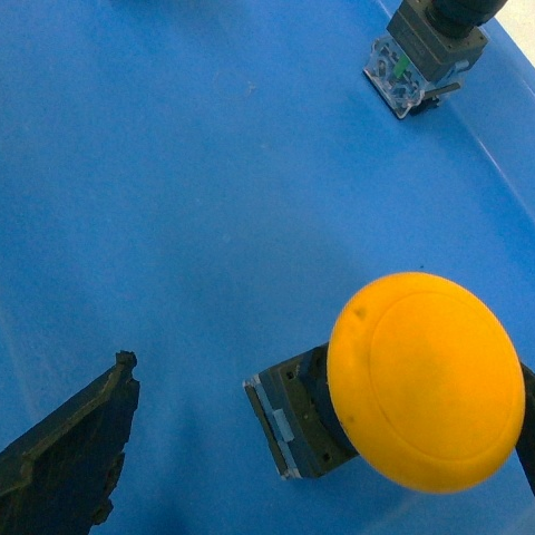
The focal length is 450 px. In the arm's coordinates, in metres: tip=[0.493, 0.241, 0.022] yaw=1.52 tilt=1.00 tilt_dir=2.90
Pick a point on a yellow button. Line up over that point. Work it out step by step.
Yellow button: pixel (425, 382)
Going straight down, the gripper lands at: (318, 376)
Gap right in the picture ≈ 0.007 m
Gap up in the picture ≈ -0.008 m
Picture right, in the arm's axes = (cos(yaw), sin(yaw)) = (cos(1.52), sin(1.52)) = (0.051, 0.999)
Picture up, in the arm's axes = (-sin(yaw), cos(yaw)) = (-0.999, 0.051)
Move = gap right * picture right + gap up * picture up = 0.007 * (0.051, 0.999) + (-0.008) * (-0.999, 0.051) = (0.008, 0.007) m
Target = tip + move = (0.493, 0.241) + (0.008, 0.007) = (0.501, 0.248) m
Length of the move = sqrt(0.008^2 + 0.007^2) = 0.011 m
Lined up already (within 0.02 m)? 0.011 < 0.02, so yes
